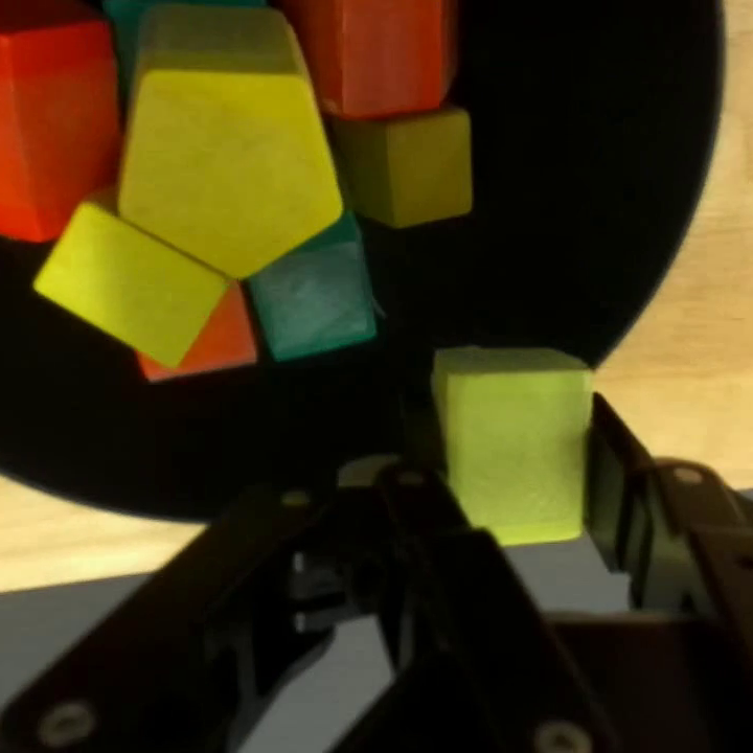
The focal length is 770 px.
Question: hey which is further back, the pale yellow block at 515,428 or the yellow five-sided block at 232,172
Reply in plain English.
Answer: The pale yellow block lies farther out.

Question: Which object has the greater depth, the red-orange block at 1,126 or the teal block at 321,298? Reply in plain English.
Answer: That would be the teal block.

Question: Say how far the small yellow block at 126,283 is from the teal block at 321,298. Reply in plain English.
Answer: It's about 53 mm.

